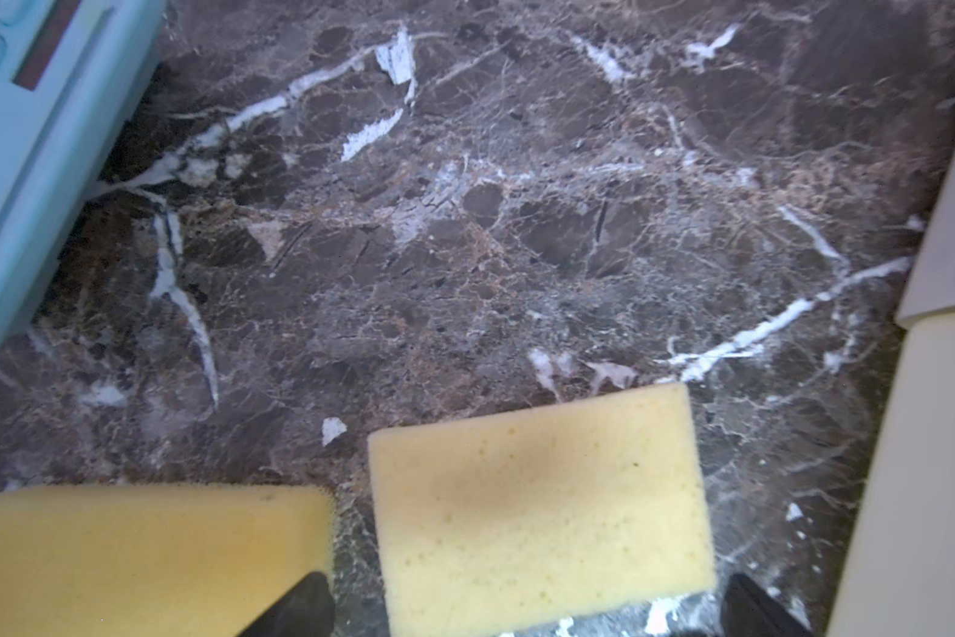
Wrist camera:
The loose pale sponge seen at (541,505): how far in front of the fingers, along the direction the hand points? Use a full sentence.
Looking down the gripper's axis, the fingertips are behind the loose pale sponge seen at (541,505) by 0.043 meters.
